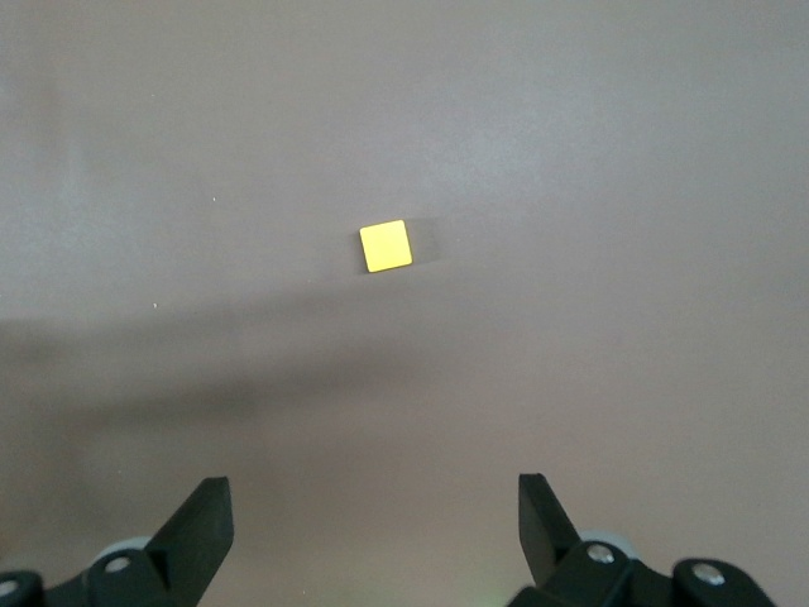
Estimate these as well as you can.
Would the gripper still be short of the yellow block after advancing 20 centimeters in the direction it points? Reply YES or NO.
YES
In the end effector frame, what up/down move lines me up with the yellow block?
up by 8.1 centimeters
